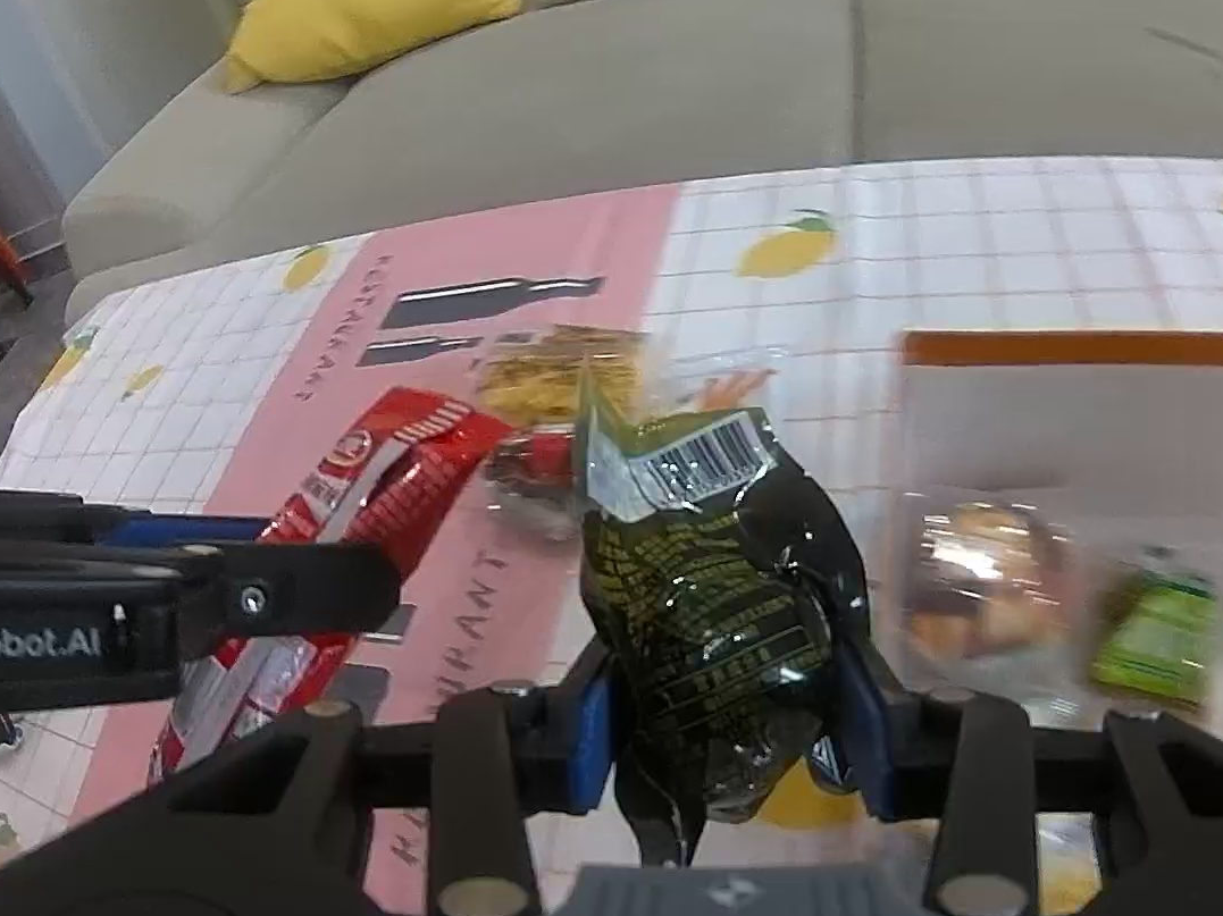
What is the depth value of the red pack?
=> ~159 mm
What is the depth value of the dark green-black snack packet?
=> ~124 mm
Whats the length of the dark green-black snack packet
=> ~67 mm
